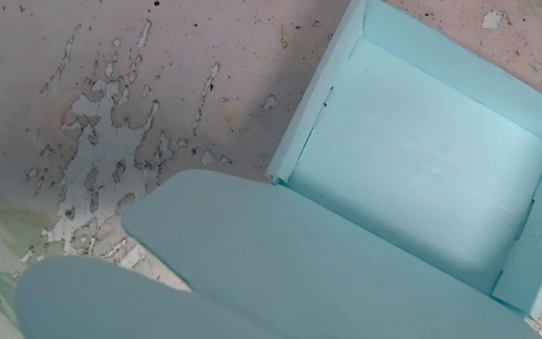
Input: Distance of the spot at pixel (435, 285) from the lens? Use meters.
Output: about 0.219 meters
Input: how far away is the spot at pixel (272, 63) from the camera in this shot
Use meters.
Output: about 0.268 meters
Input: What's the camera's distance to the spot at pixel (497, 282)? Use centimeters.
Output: about 23.8 centimeters
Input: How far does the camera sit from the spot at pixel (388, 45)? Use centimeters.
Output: about 25.8 centimeters
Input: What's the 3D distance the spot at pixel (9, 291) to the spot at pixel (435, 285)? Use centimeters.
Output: about 24.1 centimeters
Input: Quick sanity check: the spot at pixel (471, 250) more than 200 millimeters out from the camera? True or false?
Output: true
